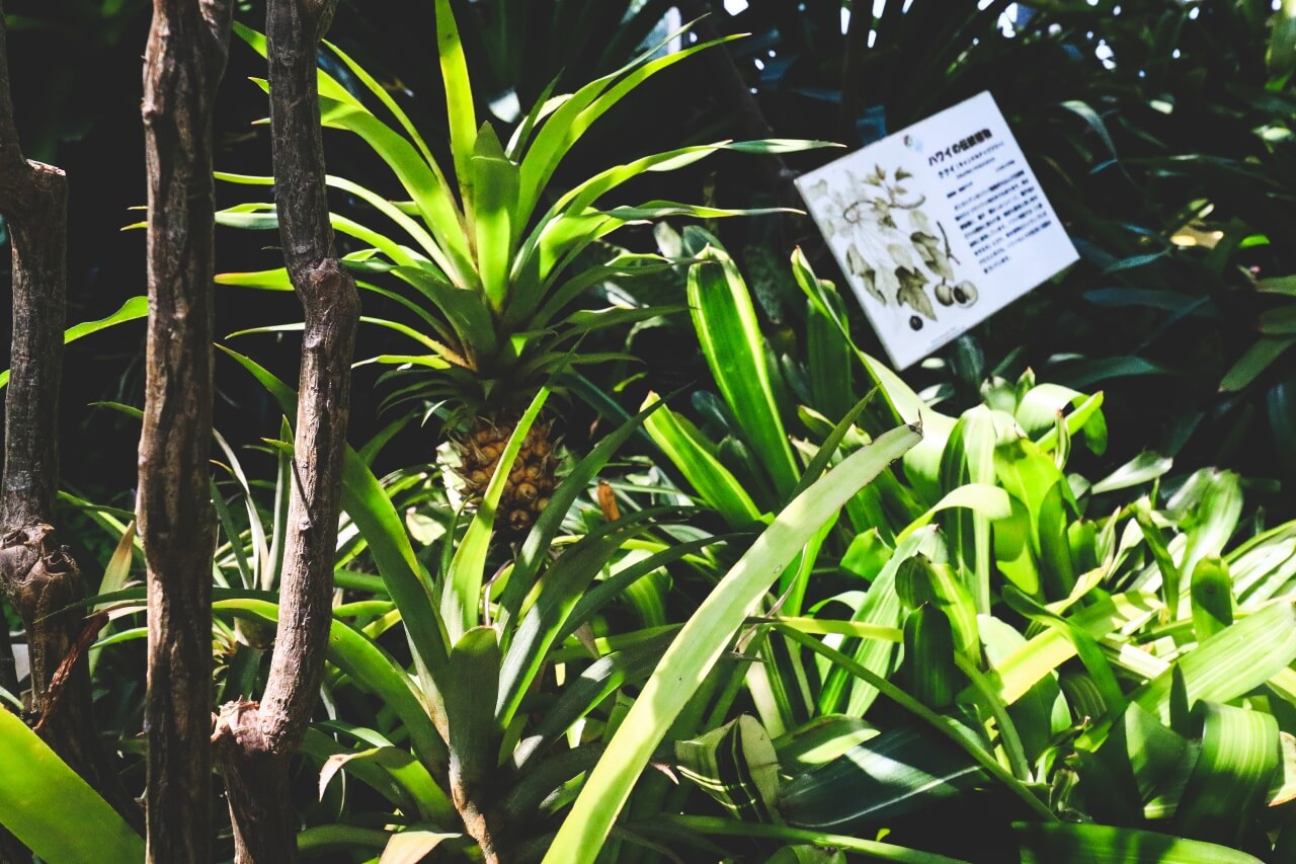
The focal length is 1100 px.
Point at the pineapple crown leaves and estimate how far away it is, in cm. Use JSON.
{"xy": [486, 213], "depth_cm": 85.6}
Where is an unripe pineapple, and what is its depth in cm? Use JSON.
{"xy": [521, 474], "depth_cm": 91.3}
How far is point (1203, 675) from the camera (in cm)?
84.5
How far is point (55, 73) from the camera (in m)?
1.310
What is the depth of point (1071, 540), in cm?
107.9
